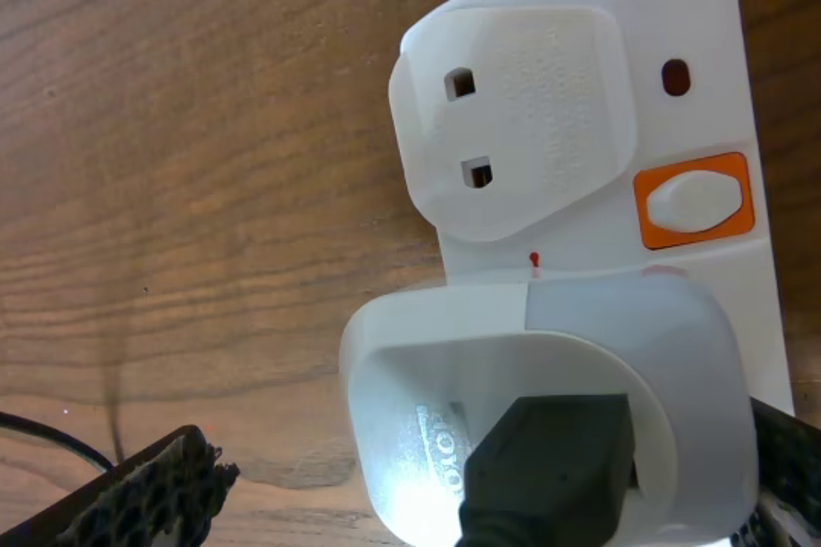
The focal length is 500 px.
Could a parallel gripper set to 39mm close around the orange switch?
a: Yes
b: No
a
Depth reading at the white adapter located at 572,108?
a: 34mm
b: 92mm
c: 56mm
b
